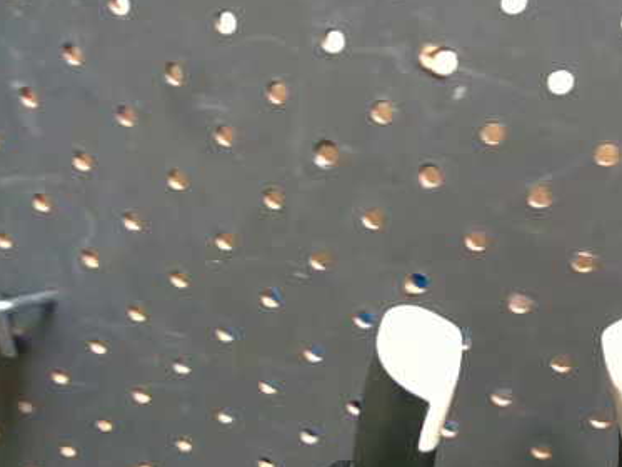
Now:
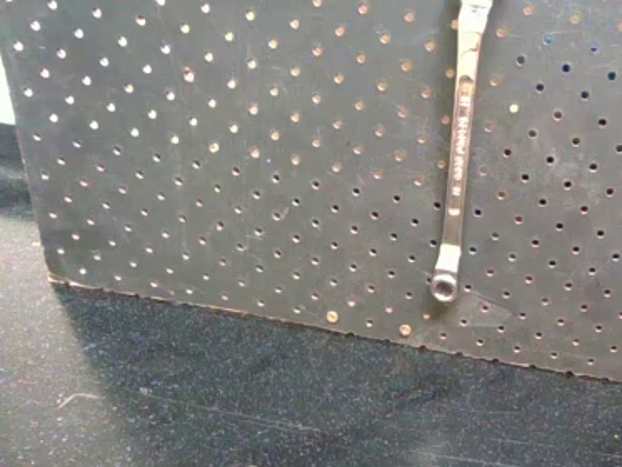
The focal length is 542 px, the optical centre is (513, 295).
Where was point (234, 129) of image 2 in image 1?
out of view
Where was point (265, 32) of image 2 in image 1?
out of view
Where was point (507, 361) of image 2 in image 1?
out of view
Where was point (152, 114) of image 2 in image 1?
out of view
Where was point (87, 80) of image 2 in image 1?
out of view
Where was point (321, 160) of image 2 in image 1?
out of view
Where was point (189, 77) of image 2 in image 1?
out of view
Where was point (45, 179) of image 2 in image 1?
out of view
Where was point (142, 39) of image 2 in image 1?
out of view
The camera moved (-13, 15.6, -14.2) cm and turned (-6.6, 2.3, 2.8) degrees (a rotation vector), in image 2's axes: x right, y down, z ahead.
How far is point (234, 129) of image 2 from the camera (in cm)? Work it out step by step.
In image 1: out of view, so can't triangulate
Depth by eye ≈ 32.8 cm
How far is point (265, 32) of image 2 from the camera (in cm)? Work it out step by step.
In image 1: out of view, so can't triangulate
Depth by eye ≈ 30.5 cm
